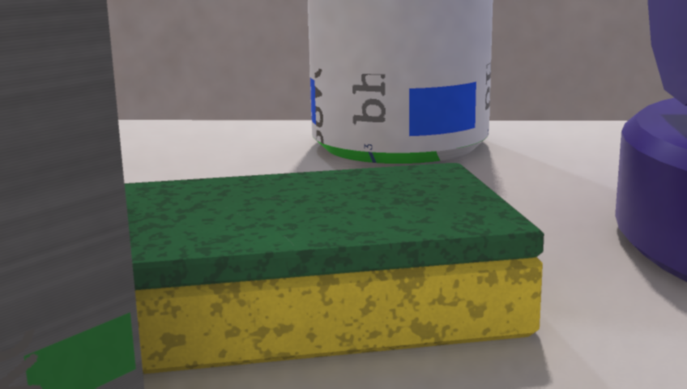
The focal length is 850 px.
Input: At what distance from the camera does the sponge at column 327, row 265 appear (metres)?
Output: 0.181 metres
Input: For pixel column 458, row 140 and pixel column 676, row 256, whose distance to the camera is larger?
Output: pixel column 458, row 140
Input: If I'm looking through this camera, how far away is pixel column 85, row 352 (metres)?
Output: 0.145 metres
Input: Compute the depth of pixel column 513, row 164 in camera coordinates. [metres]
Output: 0.346 metres
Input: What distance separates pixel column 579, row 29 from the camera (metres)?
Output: 0.757 metres
